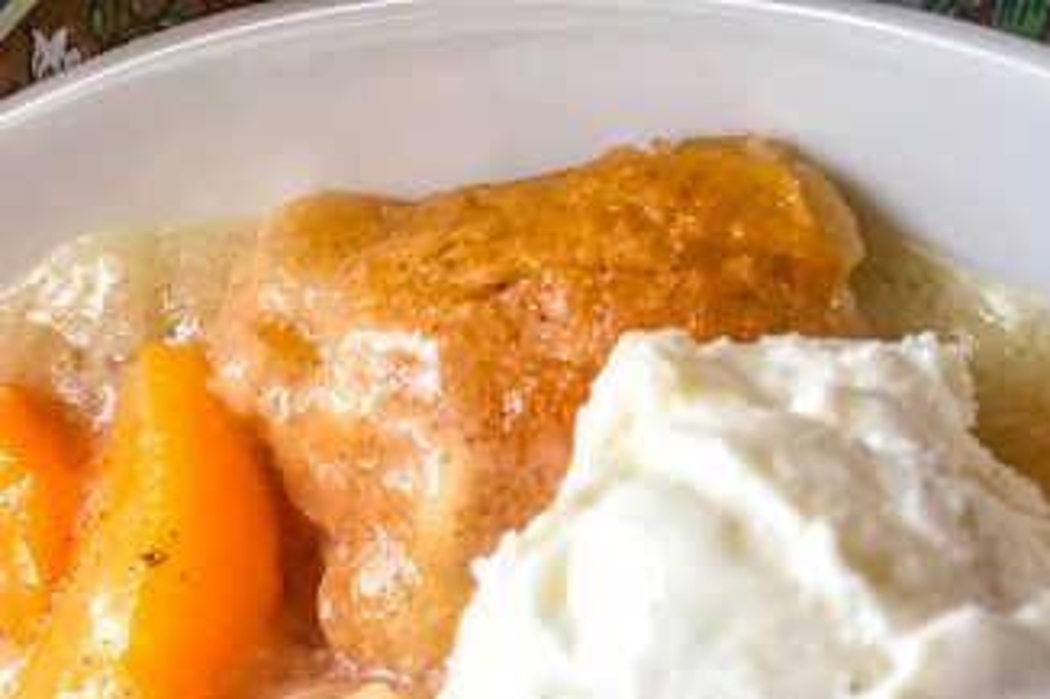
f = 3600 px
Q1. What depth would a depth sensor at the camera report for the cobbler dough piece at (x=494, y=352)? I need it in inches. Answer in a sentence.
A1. Its depth is about 13.1 inches.

